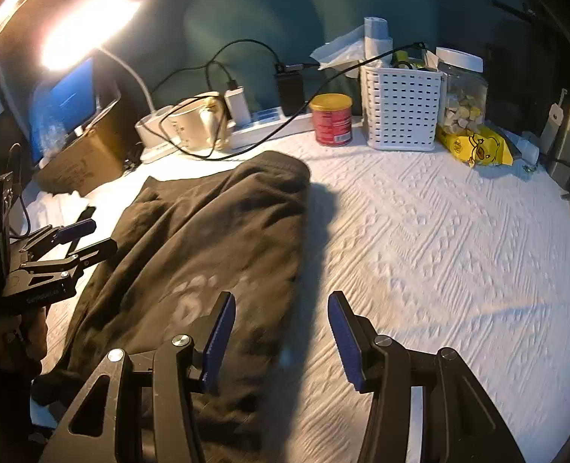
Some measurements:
est. distance the spot at pixel (446, 180) to the spot at pixel (261, 382) (inches) = 11
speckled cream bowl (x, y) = Speckled cream bowl not found.
